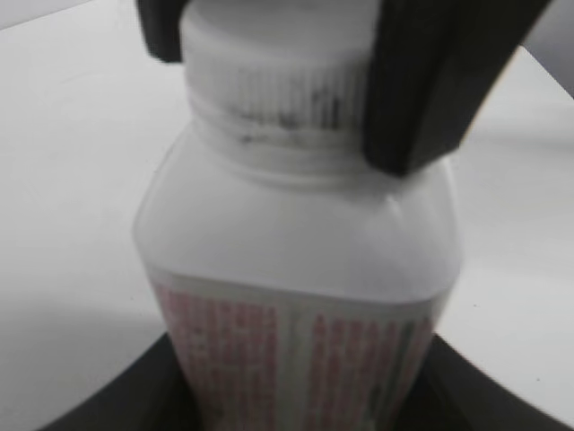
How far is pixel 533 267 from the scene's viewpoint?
0.207 m

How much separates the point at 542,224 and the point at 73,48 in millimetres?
373

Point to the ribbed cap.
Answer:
(270,62)

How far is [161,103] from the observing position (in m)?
0.318

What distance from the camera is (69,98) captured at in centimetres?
30.4

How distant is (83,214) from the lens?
0.212m

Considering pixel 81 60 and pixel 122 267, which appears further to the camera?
pixel 81 60

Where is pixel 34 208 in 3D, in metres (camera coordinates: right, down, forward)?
(-0.120, 0.003, 0.210)

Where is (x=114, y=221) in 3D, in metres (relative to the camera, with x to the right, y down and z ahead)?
(-0.083, 0.009, 0.210)

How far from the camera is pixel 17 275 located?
0.582 feet

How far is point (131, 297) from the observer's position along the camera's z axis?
176 mm

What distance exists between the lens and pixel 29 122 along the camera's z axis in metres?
0.272

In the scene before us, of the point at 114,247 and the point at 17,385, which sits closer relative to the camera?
the point at 17,385

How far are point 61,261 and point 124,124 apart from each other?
0.126 meters

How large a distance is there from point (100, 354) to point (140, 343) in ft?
0.044

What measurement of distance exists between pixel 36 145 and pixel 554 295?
10.88 inches

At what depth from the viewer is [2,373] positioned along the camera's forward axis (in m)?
0.144

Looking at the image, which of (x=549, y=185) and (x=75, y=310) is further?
(x=549, y=185)
